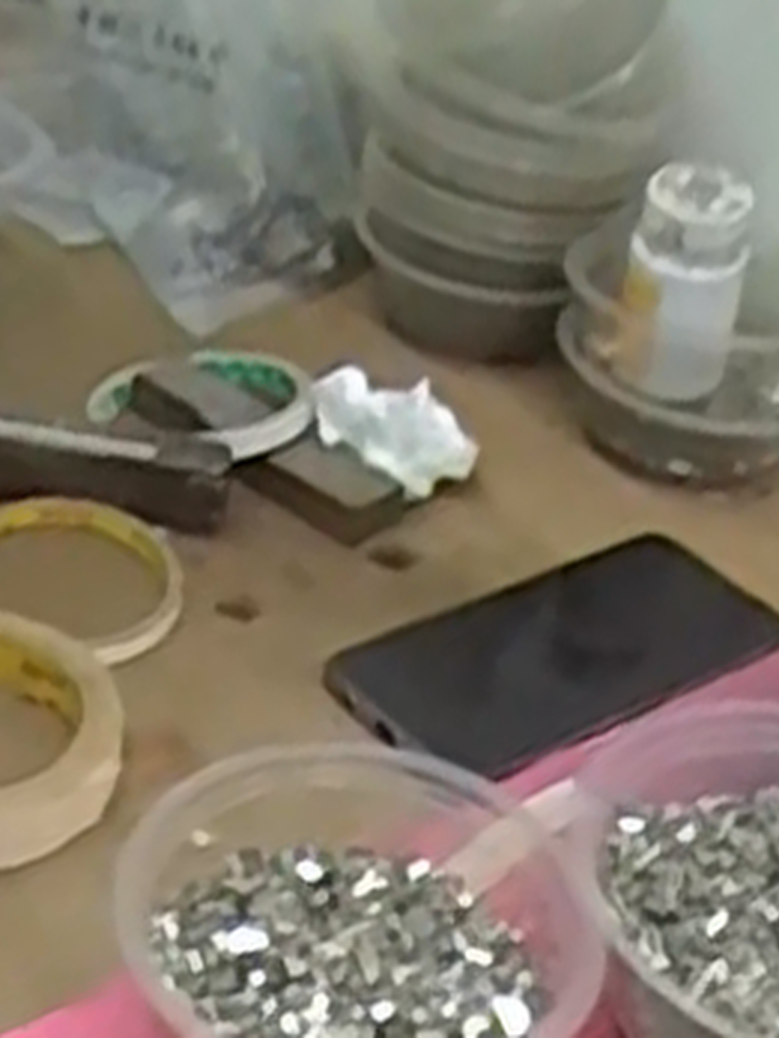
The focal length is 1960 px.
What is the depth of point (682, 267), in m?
0.732
